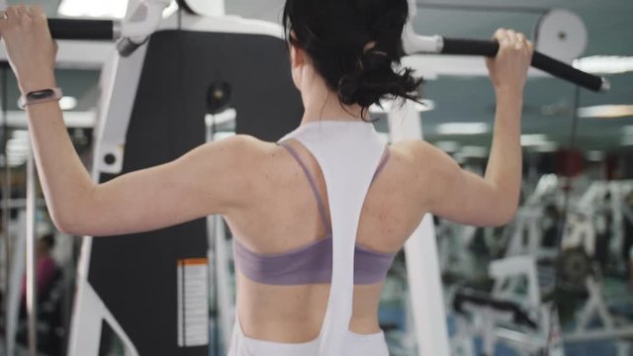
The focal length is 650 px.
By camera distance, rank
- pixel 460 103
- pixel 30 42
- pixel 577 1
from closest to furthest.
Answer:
pixel 30 42, pixel 577 1, pixel 460 103

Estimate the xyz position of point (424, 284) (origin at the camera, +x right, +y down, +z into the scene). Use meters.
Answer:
(0.27, 0.26, 1.62)

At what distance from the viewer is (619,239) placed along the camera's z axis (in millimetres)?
9625

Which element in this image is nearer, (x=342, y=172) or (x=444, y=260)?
(x=342, y=172)

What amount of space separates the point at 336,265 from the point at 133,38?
453 millimetres

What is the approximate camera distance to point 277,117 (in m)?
1.56

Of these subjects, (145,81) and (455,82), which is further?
(455,82)

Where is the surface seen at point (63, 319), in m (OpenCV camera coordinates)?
(-1.50, 0.84, 3.87)

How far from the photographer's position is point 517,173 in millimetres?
1119

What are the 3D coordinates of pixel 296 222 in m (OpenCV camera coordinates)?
(-0.03, 0.06, 0.90)

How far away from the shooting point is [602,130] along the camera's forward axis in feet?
40.2

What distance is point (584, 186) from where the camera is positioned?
10.8m

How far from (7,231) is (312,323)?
3.98 feet

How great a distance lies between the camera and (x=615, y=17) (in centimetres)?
461

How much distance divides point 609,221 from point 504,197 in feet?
32.9

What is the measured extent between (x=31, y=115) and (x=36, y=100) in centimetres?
2

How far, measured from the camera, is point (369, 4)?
2.88ft

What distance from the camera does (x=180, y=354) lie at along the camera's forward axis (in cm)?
151

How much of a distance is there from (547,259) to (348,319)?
24.9 ft

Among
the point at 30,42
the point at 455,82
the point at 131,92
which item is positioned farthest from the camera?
the point at 455,82

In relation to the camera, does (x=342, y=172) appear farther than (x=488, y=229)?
No

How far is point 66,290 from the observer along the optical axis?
8.59 ft

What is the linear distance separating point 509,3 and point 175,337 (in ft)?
11.5
